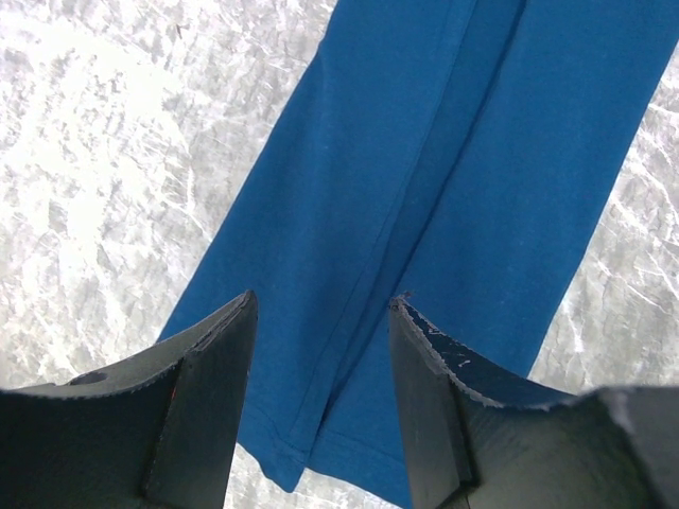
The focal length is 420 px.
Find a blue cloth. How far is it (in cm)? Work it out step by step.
Pixel: (439, 161)
Edge pixels: (272, 133), (565, 290)
Apparent size = √((565 − 272)² + (290 − 133)²) = 332 px
True size ≈ 21.1 cm
Distance from the camera = focal length × true size / apparent size = 420 × 21.1 / 332 = 26.7 cm
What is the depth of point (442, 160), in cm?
26.6
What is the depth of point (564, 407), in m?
0.04
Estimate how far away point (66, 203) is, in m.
0.27
